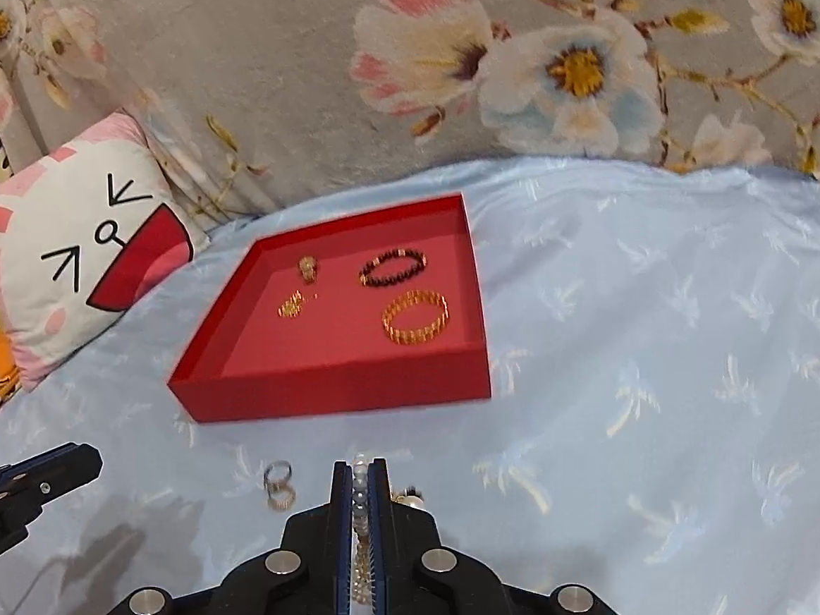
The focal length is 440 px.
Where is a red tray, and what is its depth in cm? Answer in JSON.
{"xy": [338, 388], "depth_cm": 29.3}
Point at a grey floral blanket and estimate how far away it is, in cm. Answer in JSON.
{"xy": [500, 36], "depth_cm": 35.0}
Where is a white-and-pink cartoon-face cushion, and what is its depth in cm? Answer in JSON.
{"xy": [77, 254], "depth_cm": 50.6}
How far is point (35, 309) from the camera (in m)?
0.492
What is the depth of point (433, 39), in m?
0.375
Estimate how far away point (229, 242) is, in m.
0.592
